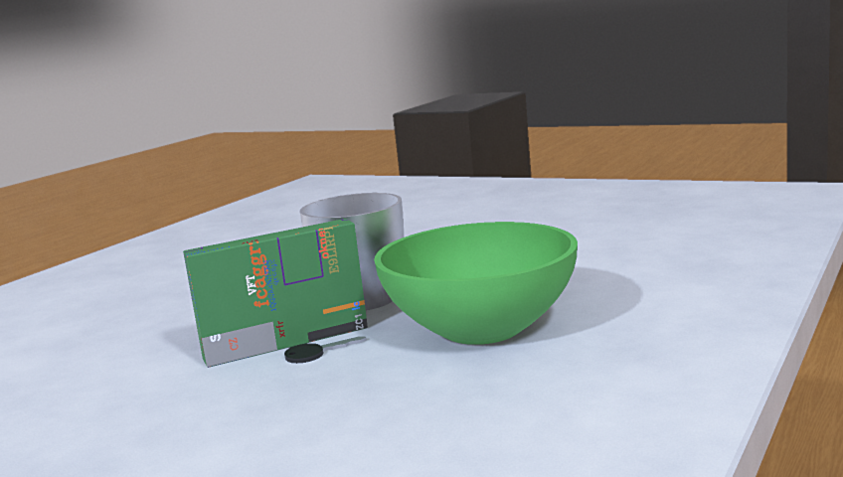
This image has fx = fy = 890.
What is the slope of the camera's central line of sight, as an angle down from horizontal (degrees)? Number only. 15
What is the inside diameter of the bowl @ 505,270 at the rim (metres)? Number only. 0.113
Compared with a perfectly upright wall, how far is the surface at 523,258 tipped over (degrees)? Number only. 30
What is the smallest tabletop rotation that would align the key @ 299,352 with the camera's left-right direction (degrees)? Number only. 12
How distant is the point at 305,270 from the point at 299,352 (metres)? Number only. 0.049
